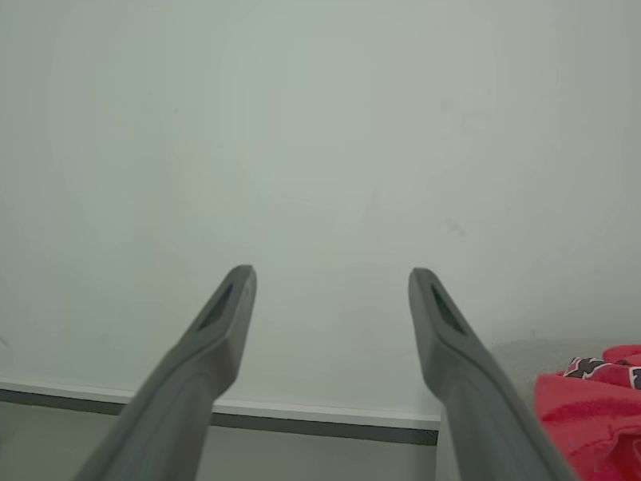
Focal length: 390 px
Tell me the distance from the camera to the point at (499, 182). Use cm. approx. 50.2 centimetres
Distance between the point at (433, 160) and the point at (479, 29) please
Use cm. approx. 15.8 centimetres
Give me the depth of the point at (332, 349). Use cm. approx. 66.4 centimetres
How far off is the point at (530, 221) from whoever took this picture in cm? approx. 51.3 centimetres
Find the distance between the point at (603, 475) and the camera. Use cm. approx. 24.1 centimetres
